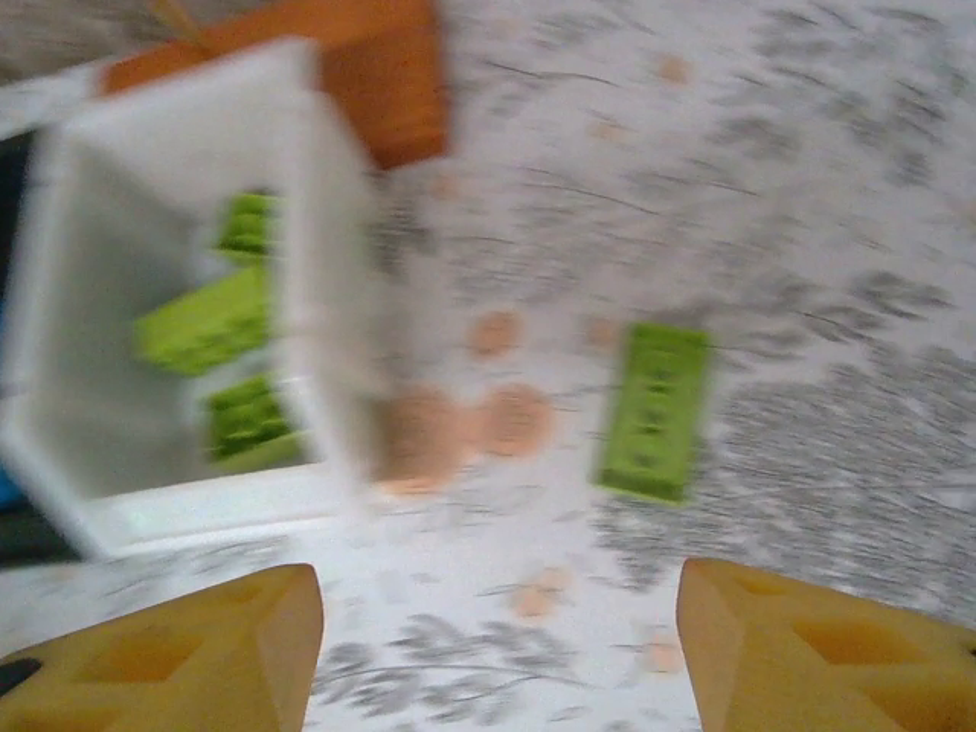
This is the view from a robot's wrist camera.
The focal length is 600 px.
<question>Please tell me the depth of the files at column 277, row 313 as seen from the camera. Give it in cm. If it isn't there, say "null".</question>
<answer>null</answer>
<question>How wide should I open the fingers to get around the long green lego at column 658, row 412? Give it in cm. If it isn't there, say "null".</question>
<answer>3.2</answer>
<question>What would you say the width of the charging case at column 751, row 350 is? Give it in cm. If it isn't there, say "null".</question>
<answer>null</answer>
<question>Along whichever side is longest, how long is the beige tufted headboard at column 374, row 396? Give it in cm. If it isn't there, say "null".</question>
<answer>null</answer>
